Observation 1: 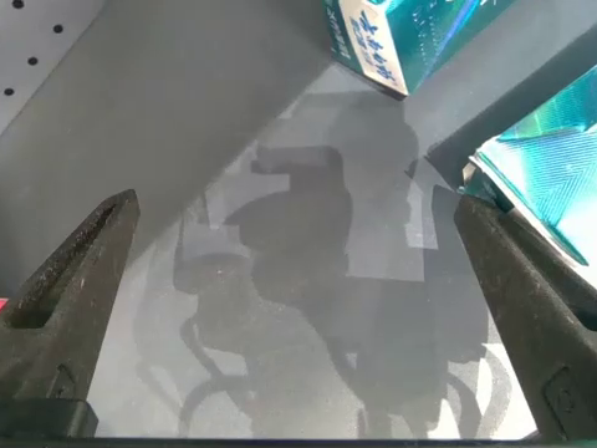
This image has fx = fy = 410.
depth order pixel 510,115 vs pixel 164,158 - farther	pixel 164,158
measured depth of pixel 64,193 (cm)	23
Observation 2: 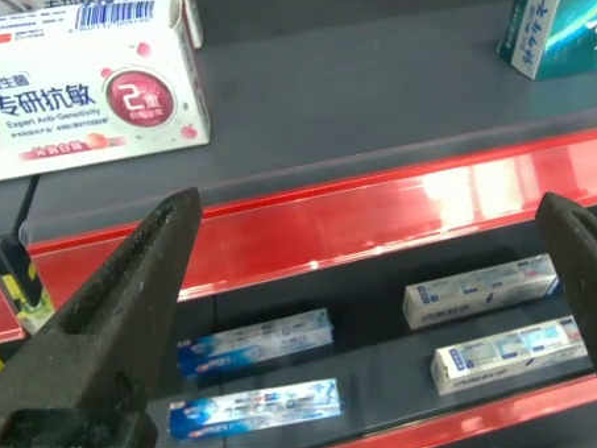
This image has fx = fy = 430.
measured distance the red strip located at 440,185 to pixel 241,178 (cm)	10
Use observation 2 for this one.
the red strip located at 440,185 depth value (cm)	21
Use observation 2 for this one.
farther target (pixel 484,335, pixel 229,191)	pixel 484,335
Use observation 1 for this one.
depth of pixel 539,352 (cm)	9
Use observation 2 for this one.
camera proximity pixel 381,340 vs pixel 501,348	pixel 501,348
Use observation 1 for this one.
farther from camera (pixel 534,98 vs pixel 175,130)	pixel 175,130
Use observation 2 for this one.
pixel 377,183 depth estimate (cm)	20
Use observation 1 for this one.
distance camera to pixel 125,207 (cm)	11
